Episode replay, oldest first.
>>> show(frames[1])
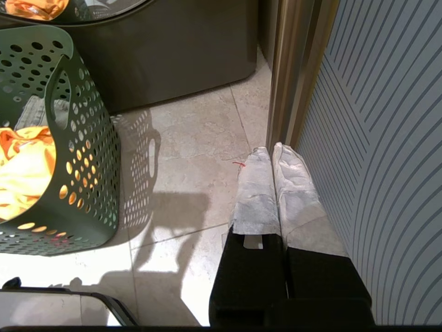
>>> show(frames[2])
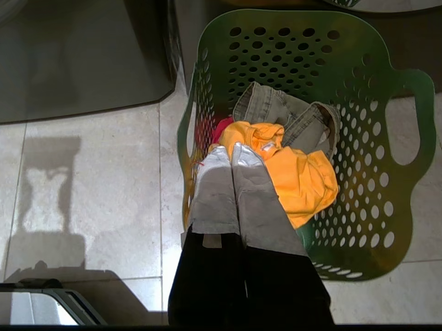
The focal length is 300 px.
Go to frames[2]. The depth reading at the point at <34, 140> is 69.4 cm.
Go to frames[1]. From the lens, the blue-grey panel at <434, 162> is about 19.7 cm away.
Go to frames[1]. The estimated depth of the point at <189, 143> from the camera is 79.1 cm.
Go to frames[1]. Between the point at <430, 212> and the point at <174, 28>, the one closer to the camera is the point at <430, 212>.
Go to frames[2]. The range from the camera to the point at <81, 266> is 60.8 cm.
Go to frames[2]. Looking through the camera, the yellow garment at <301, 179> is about 50.2 cm away.
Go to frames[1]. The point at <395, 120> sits 22.9 cm from the camera.
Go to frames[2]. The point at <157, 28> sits 53.3 cm from the camera.
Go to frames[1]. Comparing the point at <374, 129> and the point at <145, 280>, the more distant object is the point at <145, 280>.
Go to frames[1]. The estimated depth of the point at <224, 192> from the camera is 72.4 cm.
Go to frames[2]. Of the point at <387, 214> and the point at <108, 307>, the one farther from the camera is the point at <108, 307>.
